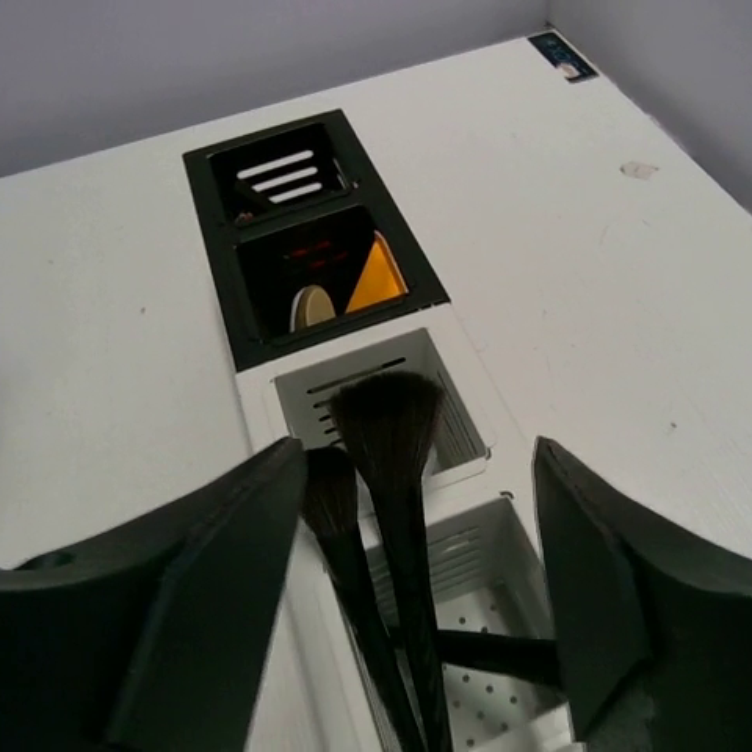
The axial distance from the jaws to the white organizer at (x=486, y=575) is 4.0 cm.
The lateral move that lines the hand up with the black organizer at (x=278, y=187) is 10.9 cm to the left.
Relative to the gripper, the black brush at (x=386, y=415) is on the left.
The camera sees the black organizer at (x=278, y=187) at a depth of 41.7 cm.
Taken left-right from the claw, the white organizer at (x=486, y=575) is located 2.8 cm to the right.
